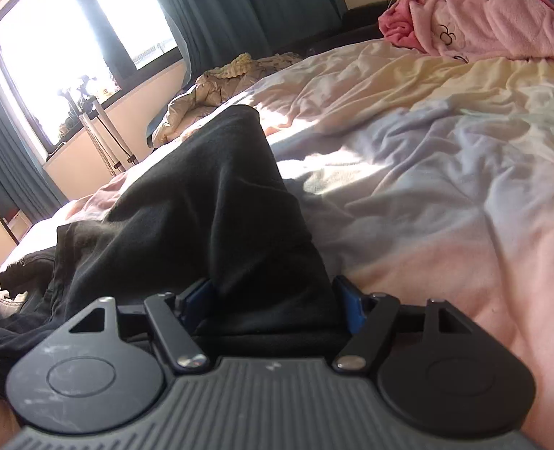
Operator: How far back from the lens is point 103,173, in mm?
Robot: 1499
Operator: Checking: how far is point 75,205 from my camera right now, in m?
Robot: 0.481
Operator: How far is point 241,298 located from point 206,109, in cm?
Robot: 116.0
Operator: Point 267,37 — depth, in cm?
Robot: 139.3
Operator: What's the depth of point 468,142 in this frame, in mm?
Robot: 191
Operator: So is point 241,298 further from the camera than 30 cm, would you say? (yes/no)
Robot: No.
